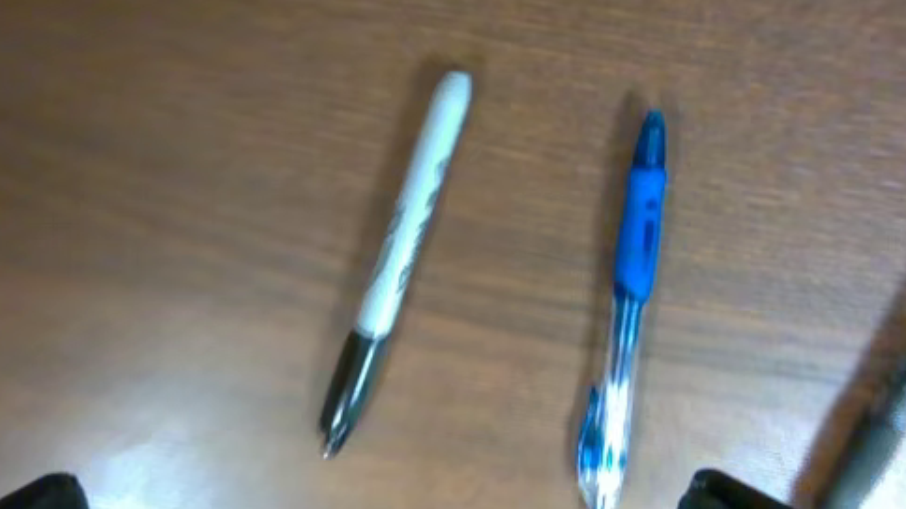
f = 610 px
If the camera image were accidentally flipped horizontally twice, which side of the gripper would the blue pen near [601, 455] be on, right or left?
right
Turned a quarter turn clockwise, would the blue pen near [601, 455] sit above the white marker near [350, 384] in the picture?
no
